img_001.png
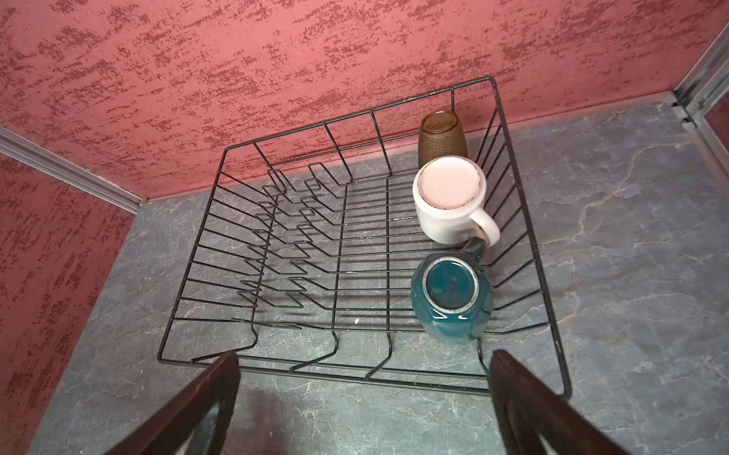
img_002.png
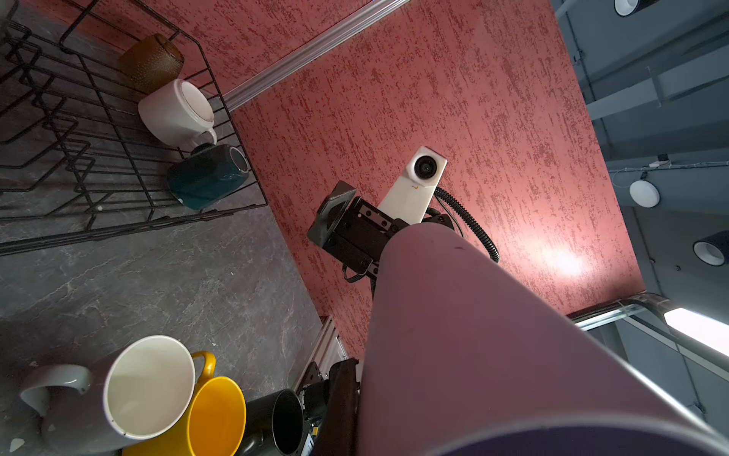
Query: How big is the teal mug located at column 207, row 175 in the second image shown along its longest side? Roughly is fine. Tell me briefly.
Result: About 5 in, I think.
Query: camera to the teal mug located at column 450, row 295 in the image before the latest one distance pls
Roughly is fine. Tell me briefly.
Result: Estimated at 9 in.
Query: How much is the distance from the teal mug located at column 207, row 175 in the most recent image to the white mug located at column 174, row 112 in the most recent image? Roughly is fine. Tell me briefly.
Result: Roughly 4 in.
